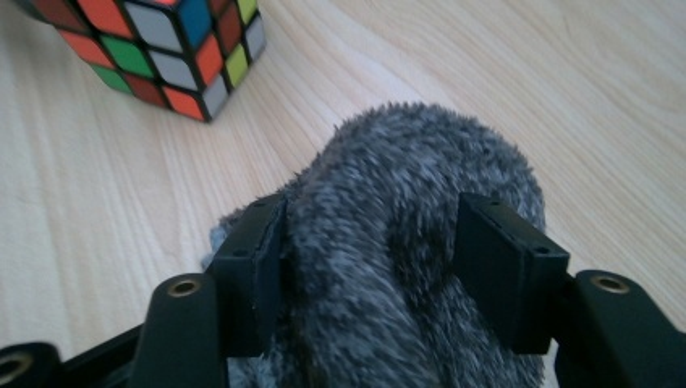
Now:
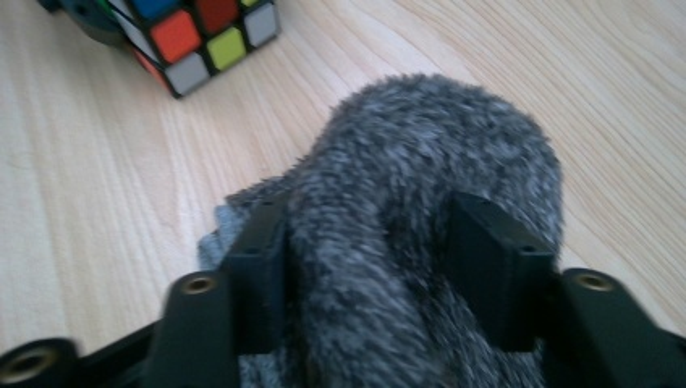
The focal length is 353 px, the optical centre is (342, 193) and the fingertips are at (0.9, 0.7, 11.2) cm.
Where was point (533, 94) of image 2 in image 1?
[512, 121]
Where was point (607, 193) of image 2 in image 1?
[585, 212]
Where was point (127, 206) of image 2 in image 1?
[131, 236]
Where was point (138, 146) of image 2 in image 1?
[142, 178]
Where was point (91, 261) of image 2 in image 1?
[97, 290]
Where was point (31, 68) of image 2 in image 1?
[40, 109]
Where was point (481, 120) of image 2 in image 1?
[477, 146]
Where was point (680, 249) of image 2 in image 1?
[654, 263]
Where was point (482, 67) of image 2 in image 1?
[466, 97]
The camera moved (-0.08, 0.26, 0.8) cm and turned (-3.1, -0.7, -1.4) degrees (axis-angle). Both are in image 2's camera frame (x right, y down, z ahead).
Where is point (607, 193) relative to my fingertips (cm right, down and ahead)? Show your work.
In image 1: (585, 212)
Lens distortion: small
Corrected for the turn = (585, 212) rotated by (3.1, 0.7, 1.4) degrees = (591, 199)
Shift in x = 591 - 607 = -16 px
Pixels from centre = 591 - 342 = 249 px
Depth = (focal length * move right - pixels from centre * move ahead) / shift = (353 * (-0.08) - 249 * 0.8) / (-16) = (-28.24 - 199.2) / (-16) = -227.44 / (-16) = 14.2 cm
Right of the camera = (x - centre x) * depth / focal length = (607 - 342) * 14.2 / 353 = 10.7 cm
Down from the camera = (y - centre y) * depth / focal length = (193 - 193) * 14.2 / 353 = 0.0 cm
Offset = (right, down, depth) - fingertips = (10.7, 0.0, 14.2) - (0.9, 0.7, 11.2) = (9.8, -0.7, 3.0) cm
Between the fingers? no
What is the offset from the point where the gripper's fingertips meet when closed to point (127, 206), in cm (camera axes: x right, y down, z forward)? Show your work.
In image 1: (131, 236)
Lens distortion: small
Corrected for the turn = (131, 236) rotated by (3.1, 0.7, 1.4) degrees = (137, 211)
Shift in x = 137 - 127 = 10 px
Pixels from centre = 137 - 342 = -205 px
Depth = (focal length * move right - pixels from centre * move ahead) / shift = (353 * (-0.08) - (-205) * 0.8) / 10 = (-28.24 - (-164)) / 10 = 135.76 / 10 = 13.6 cm
Right of the camera = (x - centre x) * depth / focal length = (127 - 342) * 13.6 / 353 = -8.3 cm
Down from the camera = (y - centre y) * depth / focal length = (206 - 193) * 13.6 / 353 = 0.5 cm
Offset = (right, down, depth) - fingertips = (-8.3, 0.5, 13.6) - (0.9, 0.7, 11.2) = (-9.2, -0.2, 2.4) cm
Between the fingers? no
